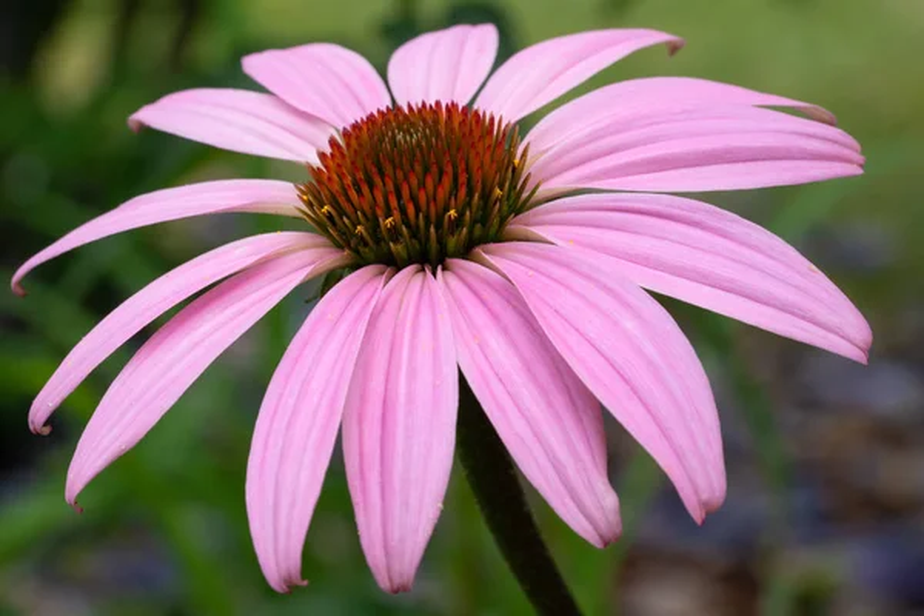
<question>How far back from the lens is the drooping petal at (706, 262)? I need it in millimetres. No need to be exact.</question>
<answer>I'd estimate 211 millimetres.</answer>
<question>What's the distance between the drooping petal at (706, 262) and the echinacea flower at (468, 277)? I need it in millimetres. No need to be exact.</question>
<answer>Best guess: 31 millimetres.</answer>
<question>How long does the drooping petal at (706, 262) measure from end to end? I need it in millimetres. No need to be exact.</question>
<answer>Best guess, 43 millimetres.</answer>
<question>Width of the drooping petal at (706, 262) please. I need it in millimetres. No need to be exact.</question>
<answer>Something like 12 millimetres.</answer>
